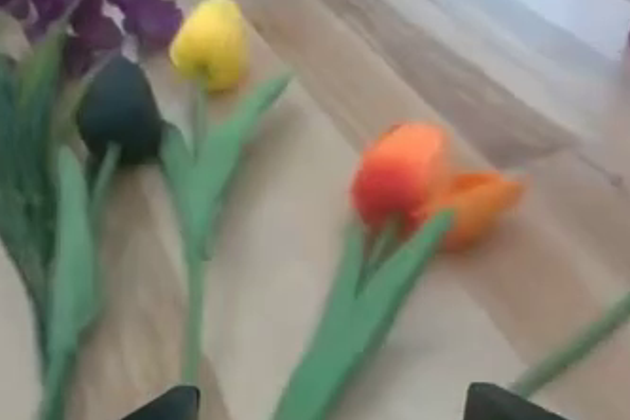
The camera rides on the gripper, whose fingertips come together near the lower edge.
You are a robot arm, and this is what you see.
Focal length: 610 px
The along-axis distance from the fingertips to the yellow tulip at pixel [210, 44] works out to 8 inches.
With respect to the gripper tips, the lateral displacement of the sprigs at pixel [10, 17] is 6 inches left.
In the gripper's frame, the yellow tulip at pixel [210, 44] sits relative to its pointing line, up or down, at 3 inches up.
